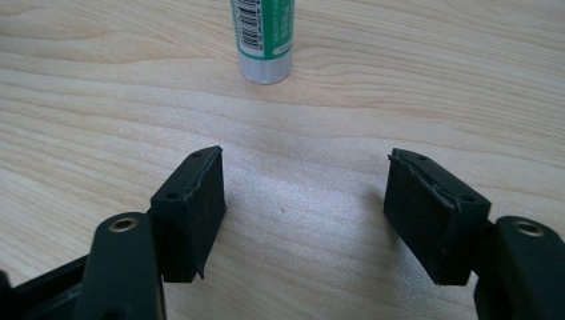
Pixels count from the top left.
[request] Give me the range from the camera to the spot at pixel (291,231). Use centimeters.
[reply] 10.3 cm
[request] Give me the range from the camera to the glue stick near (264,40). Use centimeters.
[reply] 11.6 cm
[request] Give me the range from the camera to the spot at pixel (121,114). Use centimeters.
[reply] 12.7 cm
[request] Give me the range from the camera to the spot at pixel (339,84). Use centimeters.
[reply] 13.7 cm
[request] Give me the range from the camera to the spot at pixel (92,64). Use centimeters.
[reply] 14.2 cm
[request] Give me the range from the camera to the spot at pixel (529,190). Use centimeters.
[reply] 11.3 cm
